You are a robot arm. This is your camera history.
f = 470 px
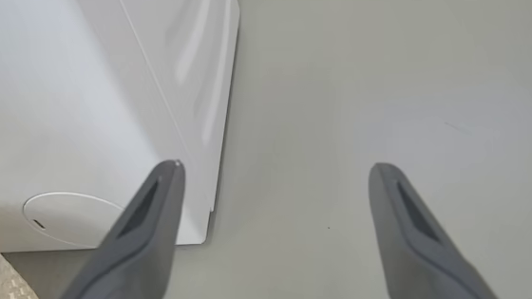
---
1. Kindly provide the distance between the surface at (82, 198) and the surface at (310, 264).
21.5 cm
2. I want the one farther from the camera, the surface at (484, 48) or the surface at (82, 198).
the surface at (484, 48)
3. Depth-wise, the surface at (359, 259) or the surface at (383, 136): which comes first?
the surface at (359, 259)
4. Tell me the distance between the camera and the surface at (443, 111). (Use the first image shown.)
53.6 cm
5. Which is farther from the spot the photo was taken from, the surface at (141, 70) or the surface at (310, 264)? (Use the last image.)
the surface at (310, 264)
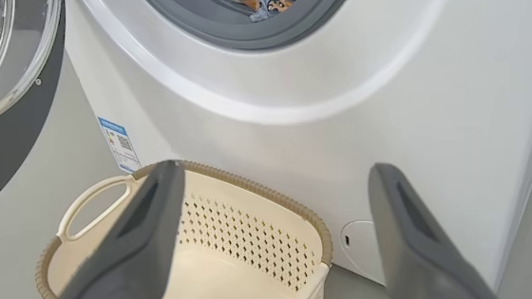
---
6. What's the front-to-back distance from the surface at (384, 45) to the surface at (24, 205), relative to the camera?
40.5 cm
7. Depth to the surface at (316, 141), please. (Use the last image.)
45.0 cm
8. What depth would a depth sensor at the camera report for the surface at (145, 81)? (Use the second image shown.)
55.8 cm
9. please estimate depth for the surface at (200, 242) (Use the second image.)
63.6 cm
